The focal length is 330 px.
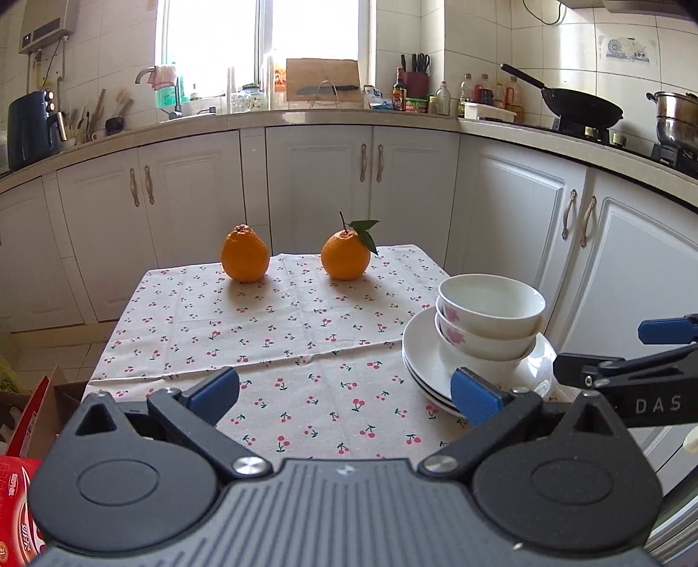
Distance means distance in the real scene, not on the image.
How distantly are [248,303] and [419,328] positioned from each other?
0.26 m

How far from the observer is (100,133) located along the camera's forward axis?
1.10 meters

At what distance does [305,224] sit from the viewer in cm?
119.7

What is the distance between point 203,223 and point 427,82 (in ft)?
4.12

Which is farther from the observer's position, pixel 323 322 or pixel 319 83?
pixel 319 83

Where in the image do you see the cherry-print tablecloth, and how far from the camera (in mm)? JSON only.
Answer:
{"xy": [262, 349], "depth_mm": 390}

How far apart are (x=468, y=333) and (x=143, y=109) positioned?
65.53 inches

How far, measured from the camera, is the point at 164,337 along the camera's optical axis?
1.299 ft

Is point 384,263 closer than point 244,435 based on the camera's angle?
No

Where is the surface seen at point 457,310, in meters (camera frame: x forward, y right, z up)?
(0.270, 0.097, -0.015)

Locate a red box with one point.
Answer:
(18, 502)

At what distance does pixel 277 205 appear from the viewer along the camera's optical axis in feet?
3.71

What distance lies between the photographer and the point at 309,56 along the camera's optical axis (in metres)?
1.32

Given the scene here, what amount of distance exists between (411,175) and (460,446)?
49.54 inches

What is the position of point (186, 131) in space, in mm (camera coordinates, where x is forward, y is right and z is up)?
(872, -518, 526)

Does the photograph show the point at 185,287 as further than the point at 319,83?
No

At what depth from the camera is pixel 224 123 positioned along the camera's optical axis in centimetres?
89.6

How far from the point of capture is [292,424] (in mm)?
297

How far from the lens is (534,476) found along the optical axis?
4.7 centimetres
